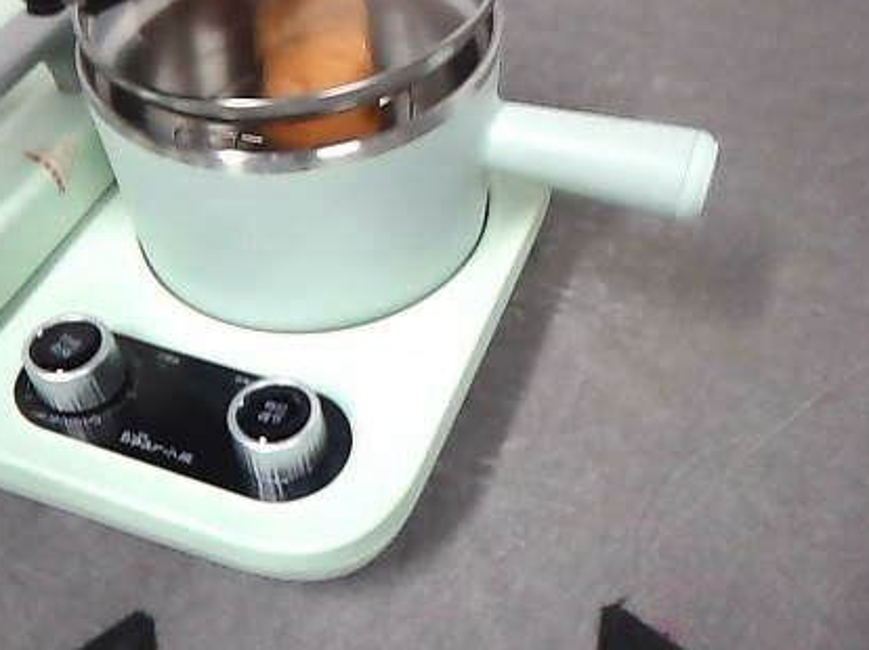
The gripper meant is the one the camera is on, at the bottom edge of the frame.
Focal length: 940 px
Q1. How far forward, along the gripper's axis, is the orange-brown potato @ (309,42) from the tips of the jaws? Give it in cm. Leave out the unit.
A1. 27

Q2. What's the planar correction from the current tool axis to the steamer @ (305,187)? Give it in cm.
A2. left 2 and up 3

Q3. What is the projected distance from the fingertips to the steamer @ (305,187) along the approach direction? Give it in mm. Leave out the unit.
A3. 220

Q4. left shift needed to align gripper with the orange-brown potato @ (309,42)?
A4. yep

